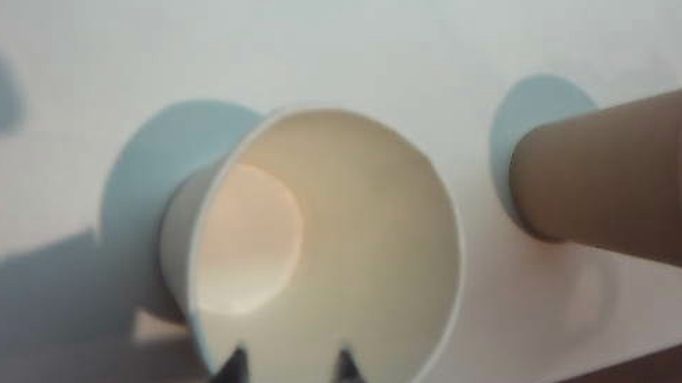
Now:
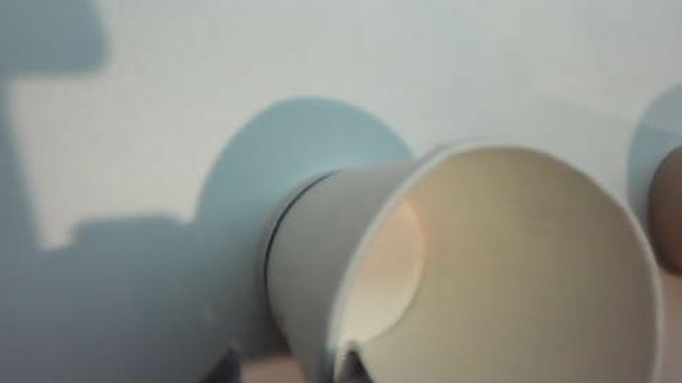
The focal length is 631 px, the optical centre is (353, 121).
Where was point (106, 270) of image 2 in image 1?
[11, 272]
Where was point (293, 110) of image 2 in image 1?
[178, 119]
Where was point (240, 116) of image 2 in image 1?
[129, 127]
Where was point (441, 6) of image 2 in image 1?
[308, 21]
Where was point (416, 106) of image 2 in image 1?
[292, 109]
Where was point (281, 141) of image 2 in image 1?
[168, 147]
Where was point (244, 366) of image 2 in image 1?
[148, 350]
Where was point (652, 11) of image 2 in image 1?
[498, 15]
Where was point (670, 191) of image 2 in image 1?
[524, 167]
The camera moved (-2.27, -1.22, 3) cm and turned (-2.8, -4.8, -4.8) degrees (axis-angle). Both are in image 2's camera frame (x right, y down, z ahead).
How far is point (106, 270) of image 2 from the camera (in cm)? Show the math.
In image 1: (11, 272)
Lens distortion: small
With the camera's turn undone = (11, 272) rotated by (2.8, 4.8, 4.8) degrees = (70, 209)
Parallax in y = 209 - 270 = -61 px
Pixels from centre = 209 - 121 = 88 px
Depth = (focal length * move down - pixels from centre * move ahead) / parallax = (631 * (-1.22) - 88 * 3) / (-61) = (-769.82 - 264) / (-61) = -1033.82 / (-61) = 16.9 cm
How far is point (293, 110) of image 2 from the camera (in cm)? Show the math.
In image 1: (178, 119)
Lens distortion: small
With the camera's turn undone = (178, 119) rotated by (2.8, 4.8, 4.8) degrees = (235, 76)
Parallax in x = 235 - 293 = -58 px
Pixels from centre = 235 - 353 = -118 px
Depth = (focal length * move right - pixels from centre * move ahead) / parallax = (631 * (-2.27) - (-118) * 3) / (-58) = (-1432.37 - (-354)) / (-58) = -1078.37 / (-58) = 18.6 cm
